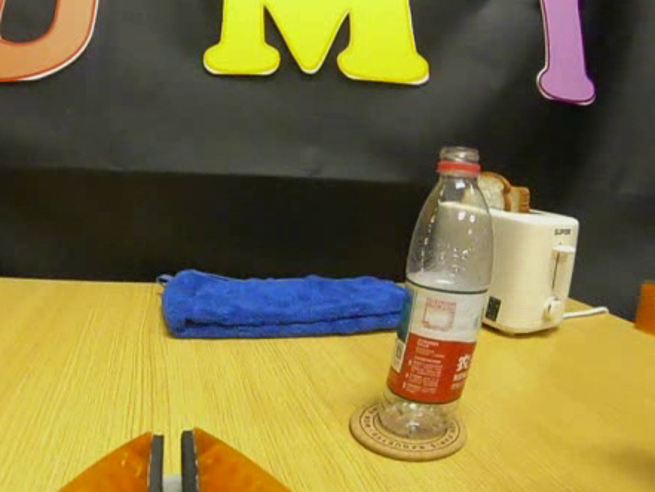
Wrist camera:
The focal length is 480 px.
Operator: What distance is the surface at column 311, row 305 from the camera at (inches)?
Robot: About 21.1 in.
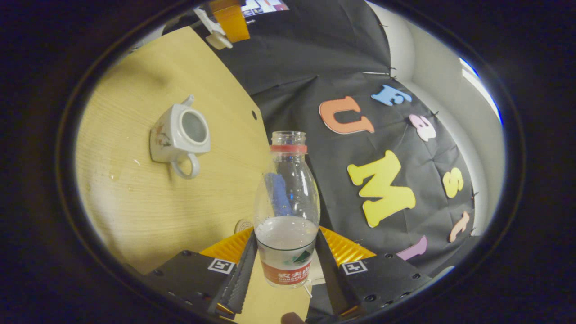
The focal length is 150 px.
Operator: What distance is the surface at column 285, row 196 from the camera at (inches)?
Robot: About 3.9 in.
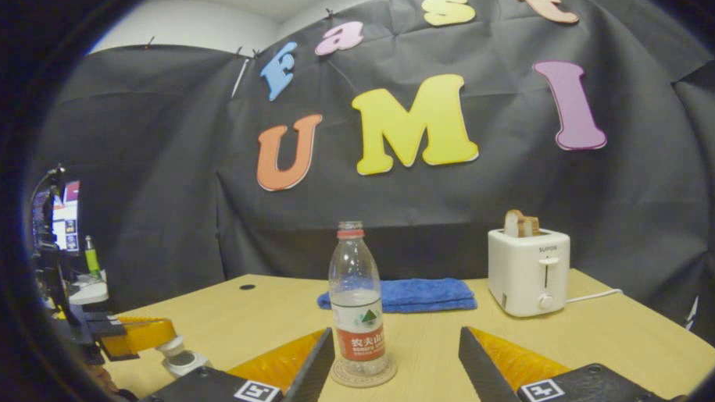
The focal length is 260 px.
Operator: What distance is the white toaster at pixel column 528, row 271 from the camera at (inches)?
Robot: About 12.5 in.
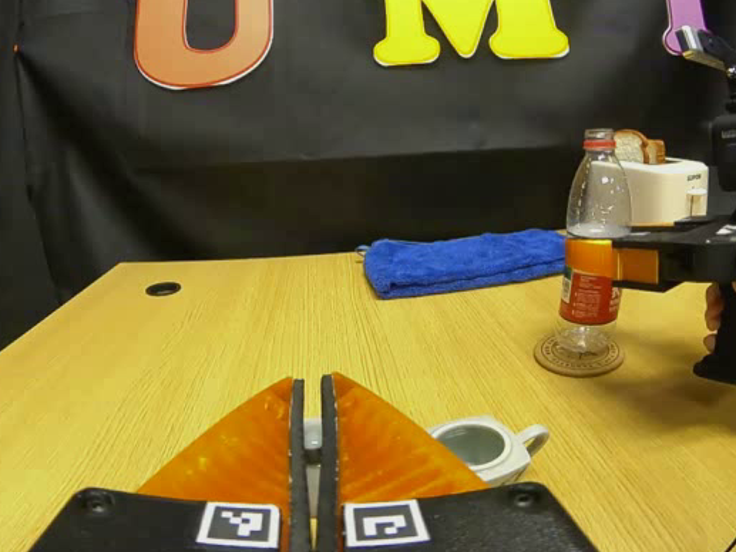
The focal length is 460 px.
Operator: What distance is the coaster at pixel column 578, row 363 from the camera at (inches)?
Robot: About 15.0 in.
